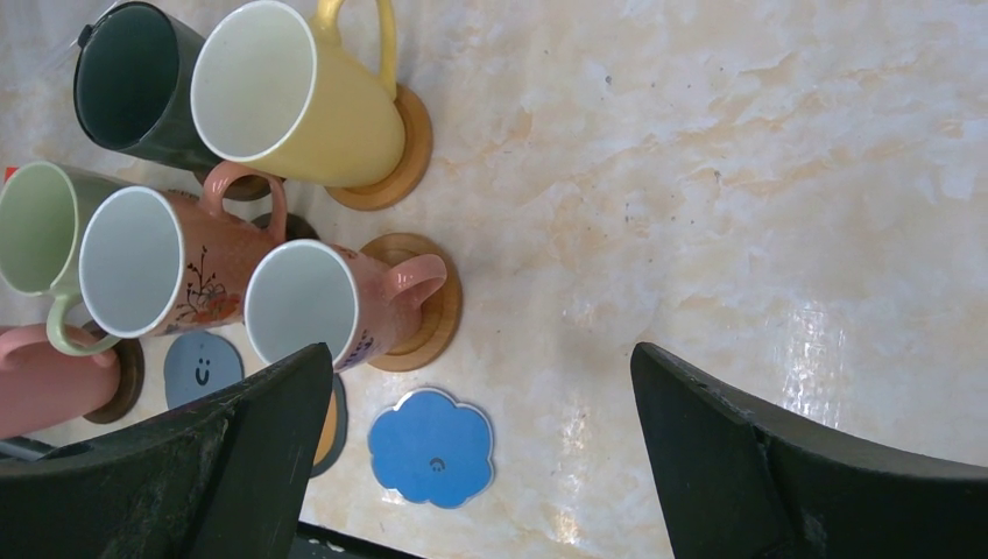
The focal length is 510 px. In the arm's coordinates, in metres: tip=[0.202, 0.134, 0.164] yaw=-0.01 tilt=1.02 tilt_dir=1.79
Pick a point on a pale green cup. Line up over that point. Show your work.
Pale green cup: pixel (53, 195)
Spot straight below the gripper: (579, 346)
Gap right in the picture ≈ -0.349 m
Gap up in the picture ≈ 0.103 m
Picture right, in the arm's axes = (cos(yaw), sin(yaw)) = (cos(-0.01), sin(-0.01)) = (1.000, -0.010)
Picture up, in the arm's axes = (-sin(yaw), cos(yaw)) = (0.010, 1.000)
Move = gap right × picture right + gap up × picture up = -0.349 × (1.000, -0.010) + 0.103 × (0.010, 1.000) = (-0.348, 0.106) m
Target = tip + move = (0.202, 0.134) + (-0.348, 0.106) = (-0.146, 0.240) m
Distance to move = √((-0.348)² + 0.106²) = 0.364 m
Already lined up (within 0.02 m)? 0.364 ≥ 0.02, so no
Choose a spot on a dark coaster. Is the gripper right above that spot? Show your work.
Dark coaster: pixel (303, 227)
Spot straight below the gripper: (579, 346)
Gap right in the picture ≈ -0.196 m
Gap up in the picture ≈ 0.083 m
Picture right, in the arm's axes = (cos(yaw), sin(yaw)) = (cos(-0.01), sin(-0.01)) = (1.000, -0.010)
Picture up, in the arm's axes = (-sin(yaw), cos(yaw)) = (0.010, 1.000)
Move = gap right × picture right + gap up × picture up = -0.196 × (1.000, -0.010) + 0.083 × (0.010, 1.000) = (-0.195, 0.085) m
Target = tip + move = (0.202, 0.134) + (-0.195, 0.085) = (0.007, 0.219) m
Distance to move = √((-0.195)² + 0.085²) = 0.213 m
Lined up (within 0.02 m)? 0.213 ≥ 0.02, so no
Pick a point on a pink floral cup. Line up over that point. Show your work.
Pink floral cup: pixel (327, 296)
Spot straight below the gripper: (579, 346)
Gap right in the picture ≈ -0.121 m
Gap up in the picture ≈ 0.027 m
Picture right, in the arm's axes = (cos(yaw), sin(yaw)) = (cos(-0.01), sin(-0.01)) = (1.000, -0.010)
Picture up, in the arm's axes = (-sin(yaw), cos(yaw)) = (0.010, 1.000)
Move = gap right × picture right + gap up × picture up = -0.121 × (1.000, -0.010) + 0.027 × (0.010, 1.000) = (-0.121, 0.028) m
Target = tip + move = (0.202, 0.134) + (-0.121, 0.028) = (0.081, 0.162) m
Distance to move = √((-0.121)² + 0.028²) = 0.124 m
Already lined up (within 0.02 m)? 0.124 ≥ 0.02, so no
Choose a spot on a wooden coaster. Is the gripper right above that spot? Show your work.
Wooden coaster: pixel (393, 247)
Spot straight below the gripper: (579, 346)
Gap right in the picture ≈ -0.120 m
Gap up in the picture ≈ 0.064 m
Picture right, in the arm's axes = (cos(yaw), sin(yaw)) = (cos(-0.01), sin(-0.01)) = (1.000, -0.010)
Picture up, in the arm's axes = (-sin(yaw), cos(yaw)) = (0.010, 1.000)
Move = gap right × picture right + gap up × picture up = -0.120 × (1.000, -0.010) + 0.064 × (0.010, 1.000) = (-0.119, 0.065) m
Target = tip + move = (0.202, 0.134) + (-0.119, 0.065) = (0.083, 0.199) m
Distance to move = √((-0.119)² + 0.065²) = 0.136 m
Lined up (within 0.02 m)? 0.136 ≥ 0.02, so no
